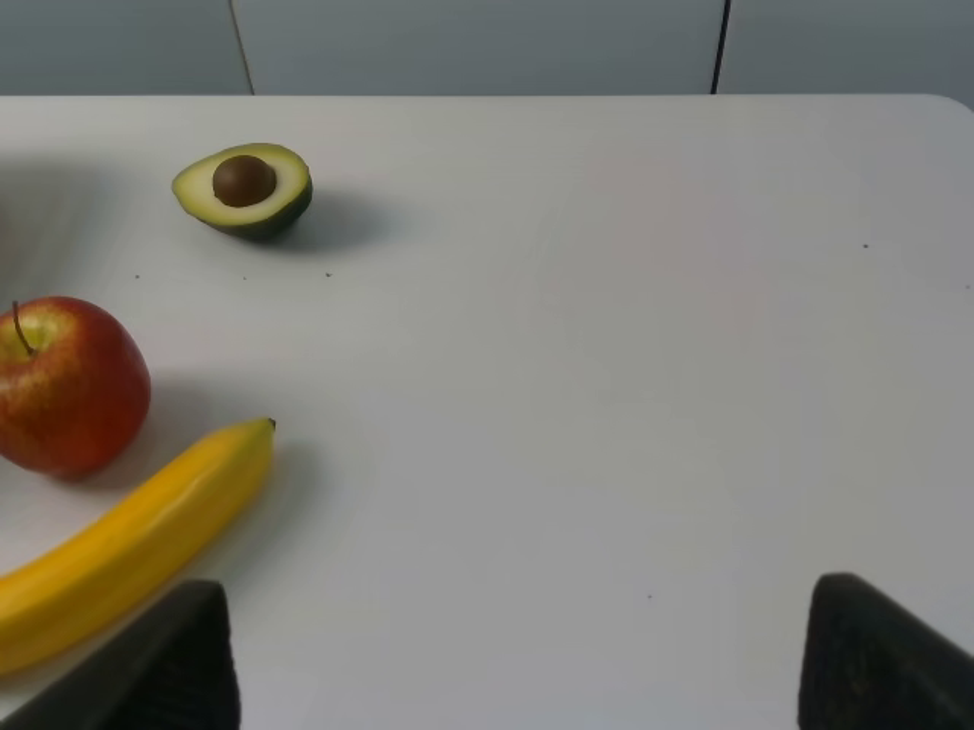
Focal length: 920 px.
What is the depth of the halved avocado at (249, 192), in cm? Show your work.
Actual span ≈ 7.2 cm
Endpoints: (196, 216), (307, 167)
Span in pixels = sqrt((307 - 196)^2 + (216 - 167)^2) = 121 px
Distance = focal length * actual span / span in pixels = 920 * 7.2 / 121 = 54.7 cm
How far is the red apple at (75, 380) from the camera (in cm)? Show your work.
Actual span ≈ 8.5 cm
Endpoints: (75, 298), (75, 478)
Span in pixels = 478 - 298 = 180 px
Distance = focal length * actual span / span in pixels = 920 * 8.5 / 180 = 43.4 cm
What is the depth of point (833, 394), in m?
0.483
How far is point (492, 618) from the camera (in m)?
0.402
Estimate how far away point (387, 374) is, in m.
0.495
